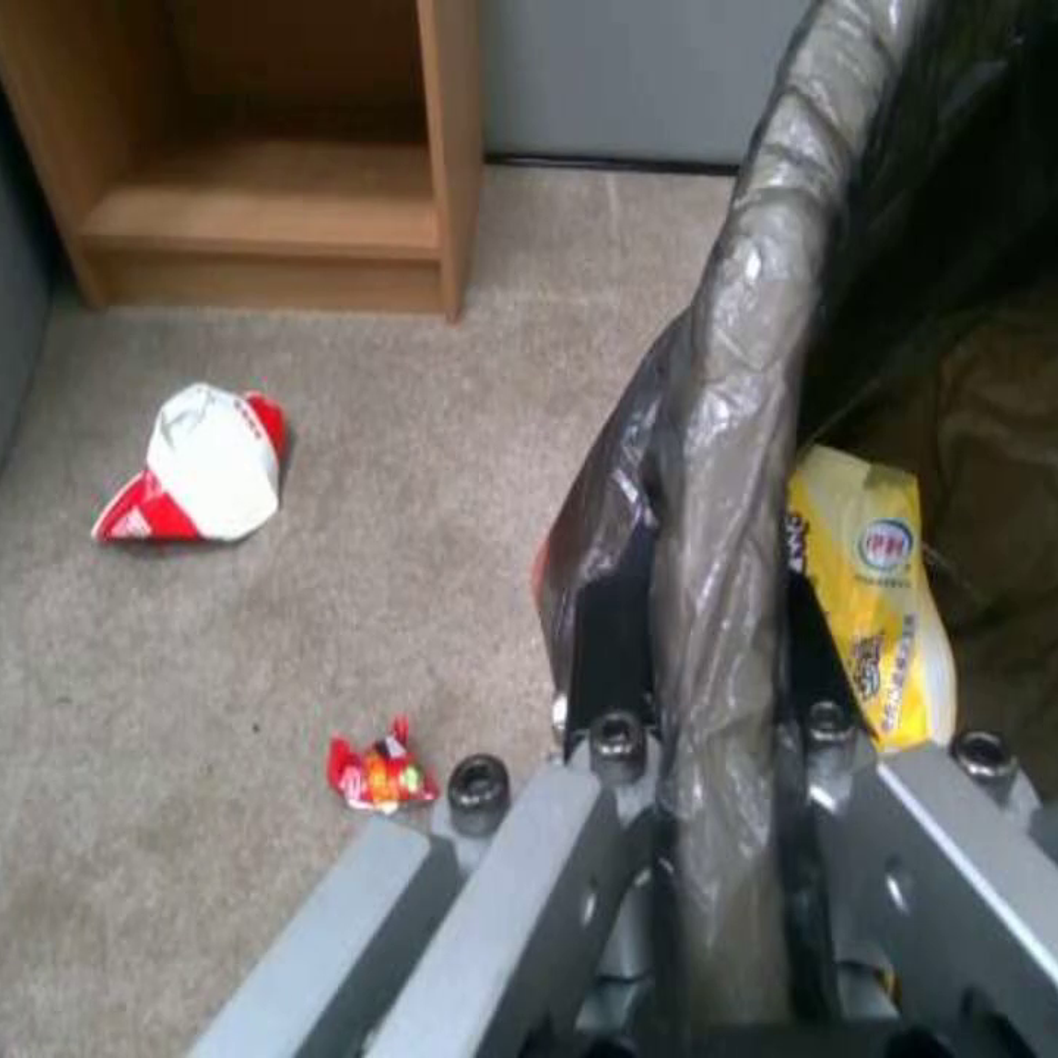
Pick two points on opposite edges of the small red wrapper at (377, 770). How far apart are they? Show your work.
Physical size ≈ 5.3 cm
Opposite edges: (329, 785), (417, 759)
Apparent size = √((417 - 329)² + (785 - 759)²) = 92 px
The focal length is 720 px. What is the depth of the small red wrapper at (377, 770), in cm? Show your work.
Distance from the camera = focal length × physical size / apparent size = 720 × 5.3 / 92 = 41.5 cm
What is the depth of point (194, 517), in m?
0.52
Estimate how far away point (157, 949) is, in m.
0.38
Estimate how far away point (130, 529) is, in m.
0.51
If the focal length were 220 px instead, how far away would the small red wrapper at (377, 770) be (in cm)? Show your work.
Distance from the camera = focal length × physical size / apparent size = 220 × 5.3 / 92 = 12.7 cm
